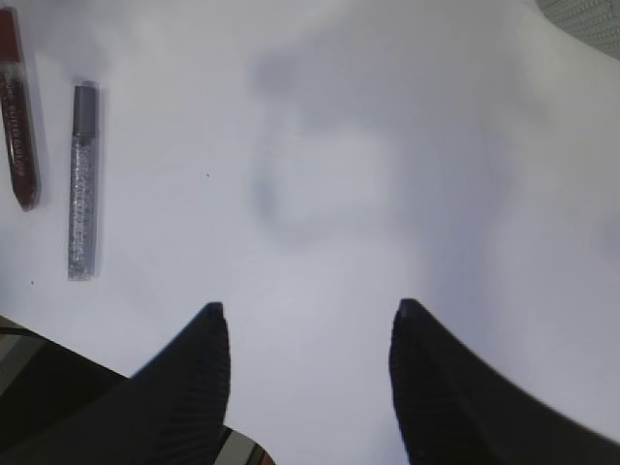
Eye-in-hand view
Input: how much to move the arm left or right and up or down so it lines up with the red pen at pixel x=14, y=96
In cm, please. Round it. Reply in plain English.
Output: 18 centimetres left and 1 centimetre up to line up with the red pen at pixel x=14, y=96.
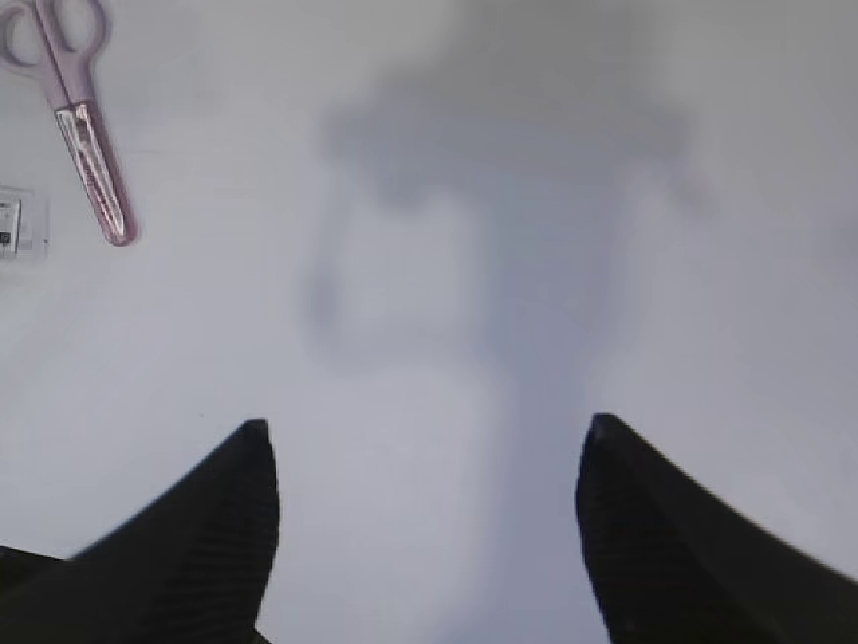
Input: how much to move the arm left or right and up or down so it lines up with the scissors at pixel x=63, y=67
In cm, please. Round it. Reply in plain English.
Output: 17 centimetres left and 4 centimetres up to line up with the scissors at pixel x=63, y=67.
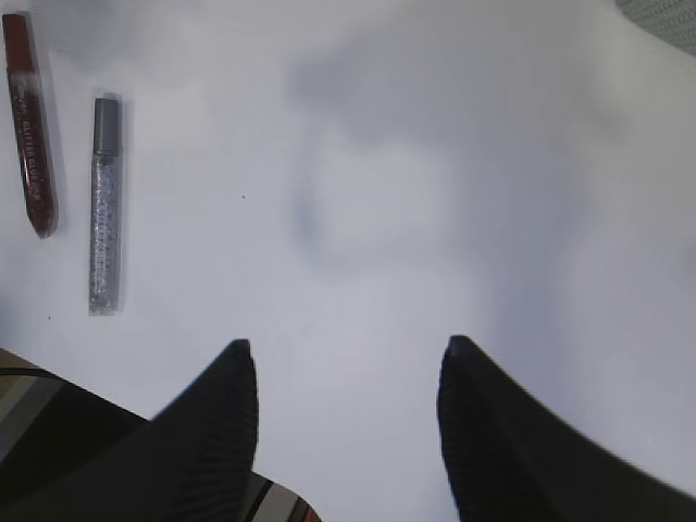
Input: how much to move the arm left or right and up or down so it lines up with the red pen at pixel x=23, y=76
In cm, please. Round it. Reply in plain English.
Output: 18 centimetres left and 3 centimetres up to line up with the red pen at pixel x=23, y=76.
